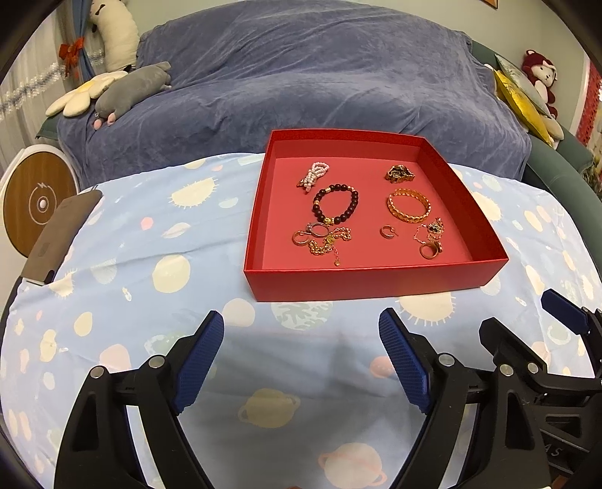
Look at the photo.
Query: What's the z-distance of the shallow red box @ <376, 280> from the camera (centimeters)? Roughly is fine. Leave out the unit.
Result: 17
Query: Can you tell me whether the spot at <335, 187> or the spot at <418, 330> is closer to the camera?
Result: spot at <418, 330>
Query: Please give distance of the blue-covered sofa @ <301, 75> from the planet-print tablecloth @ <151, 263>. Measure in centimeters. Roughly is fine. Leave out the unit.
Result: 89
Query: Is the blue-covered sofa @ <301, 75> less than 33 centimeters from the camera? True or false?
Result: False
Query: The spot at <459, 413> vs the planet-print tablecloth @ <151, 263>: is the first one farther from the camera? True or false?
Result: False
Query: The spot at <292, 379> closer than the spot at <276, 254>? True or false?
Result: True
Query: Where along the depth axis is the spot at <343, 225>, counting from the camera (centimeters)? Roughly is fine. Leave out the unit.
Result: 25
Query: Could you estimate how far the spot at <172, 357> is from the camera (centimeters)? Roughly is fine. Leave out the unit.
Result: 7
